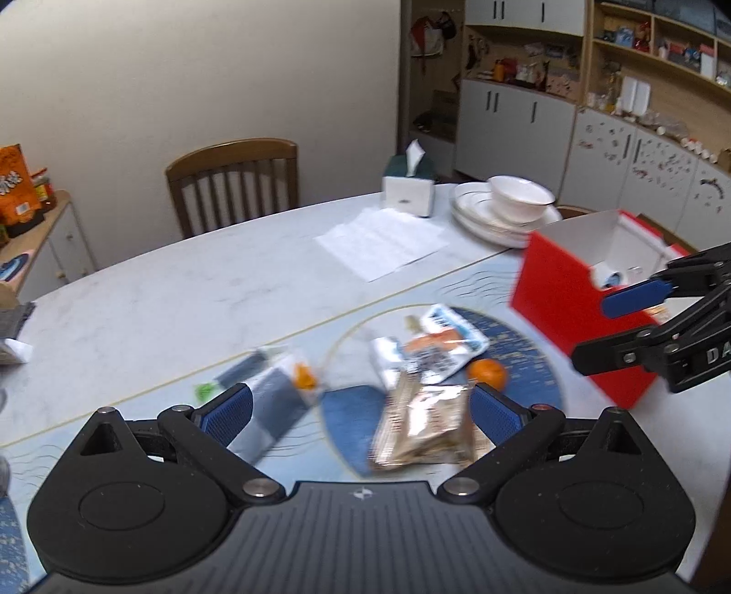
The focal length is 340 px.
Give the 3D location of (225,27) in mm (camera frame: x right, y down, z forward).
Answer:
(-432, -879, 752)

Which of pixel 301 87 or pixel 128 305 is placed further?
pixel 301 87

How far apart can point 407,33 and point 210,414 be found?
331.8cm

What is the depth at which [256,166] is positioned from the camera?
1076 millimetres

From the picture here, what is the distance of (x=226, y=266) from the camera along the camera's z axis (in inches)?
18.53

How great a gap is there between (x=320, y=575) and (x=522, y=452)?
55 millimetres

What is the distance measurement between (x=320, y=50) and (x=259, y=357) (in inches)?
46.18

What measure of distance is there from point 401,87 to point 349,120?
6.654ft

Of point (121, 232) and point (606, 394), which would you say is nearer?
point (606, 394)

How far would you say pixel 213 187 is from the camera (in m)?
1.06

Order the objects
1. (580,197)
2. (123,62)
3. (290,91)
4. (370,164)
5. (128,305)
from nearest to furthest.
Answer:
(128,305)
(123,62)
(290,91)
(370,164)
(580,197)

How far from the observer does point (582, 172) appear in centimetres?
166.6

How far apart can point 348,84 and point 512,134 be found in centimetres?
146.9

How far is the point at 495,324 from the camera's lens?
1.254ft

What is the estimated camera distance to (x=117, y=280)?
1.458ft

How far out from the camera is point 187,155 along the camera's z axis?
925 mm

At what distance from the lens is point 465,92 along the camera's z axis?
2.19 meters

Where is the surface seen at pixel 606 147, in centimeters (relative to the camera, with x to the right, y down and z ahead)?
(141.9, -91.3, 145.3)

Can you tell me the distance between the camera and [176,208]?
1005 millimetres

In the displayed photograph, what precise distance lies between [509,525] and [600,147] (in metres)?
2.21

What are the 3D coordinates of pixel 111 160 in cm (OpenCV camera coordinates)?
(-80.3, -46.3, 80.6)

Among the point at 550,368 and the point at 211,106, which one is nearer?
the point at 550,368

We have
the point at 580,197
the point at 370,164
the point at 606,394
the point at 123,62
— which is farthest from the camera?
the point at 580,197
